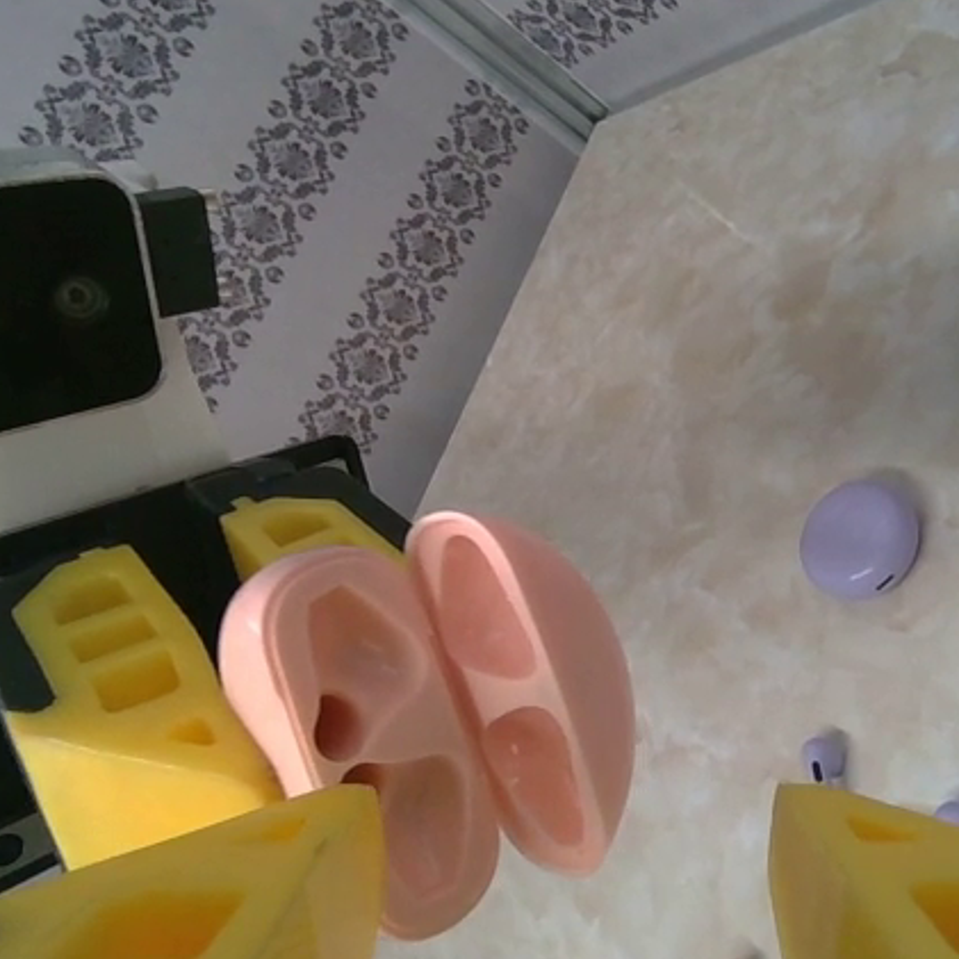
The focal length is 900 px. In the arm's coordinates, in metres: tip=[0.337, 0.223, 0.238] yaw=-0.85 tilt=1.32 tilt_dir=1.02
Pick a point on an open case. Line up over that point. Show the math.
Open case: pixel (436, 711)
Where the gripper would land: right of the image
Error right in the image ≈ -0.018 m
Error up in the image ≈ 0.019 m
Image right, in the arm's axes = (cos(yaw), sin(yaw)) = (cos(-0.85), sin(-0.85)) = (0.660, -0.751)
Image up, in the arm's axes = (-sin(yaw), cos(yaw)) = (0.751, 0.660)
Move = error right * image right + error up * image up = -0.018 * (0.660, -0.751) + 0.019 * (0.751, 0.660) = (0.002, 0.026) m
Goal = tip + move = (0.337, 0.223) + (0.002, 0.026) = (0.339, 0.249) m
Distance to move = sqrt(0.002^2 + 0.026^2) = 0.026 m
Lined up before moving (within 0.02 m)? 0.026 >= 0.02, so no
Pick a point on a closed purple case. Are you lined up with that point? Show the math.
Closed purple case: pixel (862, 538)
Where the gripper would land: right of the image
Error right in the image ≈ -0.061 m
Error up in the image ≈ 0.182 m
Image right, in the arm's axes = (cos(yaw), sin(yaw)) = (cos(-0.85), sin(-0.85)) = (0.660, -0.751)
Image up, in the arm's axes = (-sin(yaw), cos(yaw)) = (0.751, 0.660)
Move = error right * image right + error up * image up = -0.061 * (0.660, -0.751) + 0.182 * (0.751, 0.660) = (0.096, 0.166) m
Goal = tip + move = (0.337, 0.223) + (0.096, 0.166) = (0.433, 0.389) m
Distance to move = sqrt(0.096^2 + 0.166^2) = 0.192 m
Lined up (within 0.02 m)? 0.192 >= 0.02, so no
